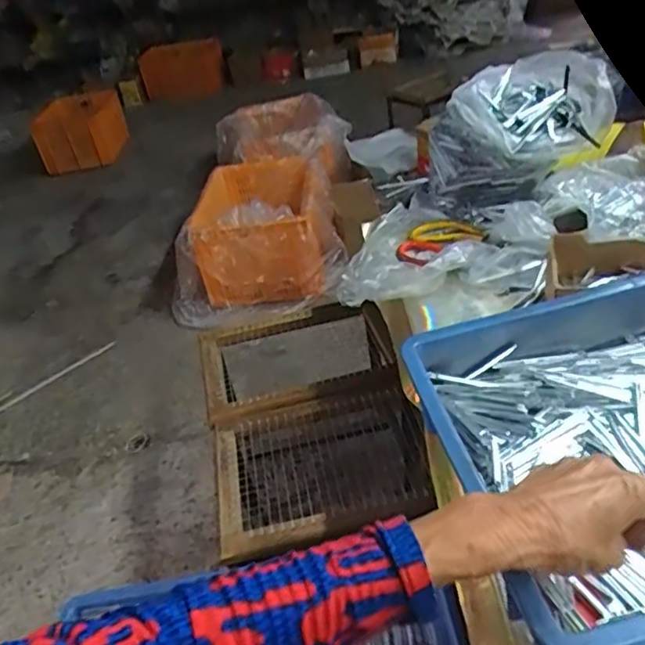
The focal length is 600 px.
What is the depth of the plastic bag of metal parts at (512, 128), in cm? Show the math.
Edge pixels: (432, 128), (610, 128)
Physical span ≈ 25.1 cm
Apparent span = 610 - 432 = 178 px
Distance = focal length × physical span / apparent span = 600 × 25.1 / 178 = 84.6 cm
